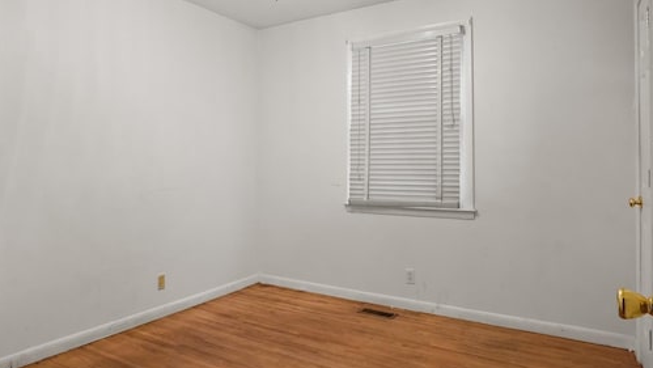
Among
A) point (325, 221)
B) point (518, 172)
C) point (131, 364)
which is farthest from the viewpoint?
point (325, 221)

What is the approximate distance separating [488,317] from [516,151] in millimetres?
1325

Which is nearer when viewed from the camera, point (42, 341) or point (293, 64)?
point (42, 341)

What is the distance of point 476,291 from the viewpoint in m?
3.78

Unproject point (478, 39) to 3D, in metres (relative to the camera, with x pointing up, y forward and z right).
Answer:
(1.16, 3.72, 1.22)

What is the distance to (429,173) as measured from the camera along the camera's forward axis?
3957 mm

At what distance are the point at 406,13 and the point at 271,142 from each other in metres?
1.83

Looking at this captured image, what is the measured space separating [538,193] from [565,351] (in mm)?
1111

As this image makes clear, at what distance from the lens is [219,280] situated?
4450 mm

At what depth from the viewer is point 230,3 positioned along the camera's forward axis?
4081 millimetres

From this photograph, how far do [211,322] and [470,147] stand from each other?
2526 mm

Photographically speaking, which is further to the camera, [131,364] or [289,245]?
[289,245]

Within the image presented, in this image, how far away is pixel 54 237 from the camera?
305 centimetres

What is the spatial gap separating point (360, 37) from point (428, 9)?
66cm

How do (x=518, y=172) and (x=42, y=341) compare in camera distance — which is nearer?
(x=42, y=341)

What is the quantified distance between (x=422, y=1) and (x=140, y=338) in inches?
138

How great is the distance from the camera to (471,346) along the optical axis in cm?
327

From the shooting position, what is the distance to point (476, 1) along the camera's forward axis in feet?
12.2

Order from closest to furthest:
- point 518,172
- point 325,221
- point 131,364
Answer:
point 131,364 → point 518,172 → point 325,221

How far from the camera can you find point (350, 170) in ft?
14.3

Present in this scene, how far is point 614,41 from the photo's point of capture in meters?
3.24

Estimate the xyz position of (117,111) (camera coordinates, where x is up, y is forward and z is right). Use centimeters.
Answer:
(55, 344, -160)

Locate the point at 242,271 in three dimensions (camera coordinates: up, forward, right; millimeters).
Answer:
(-902, 4748, -867)
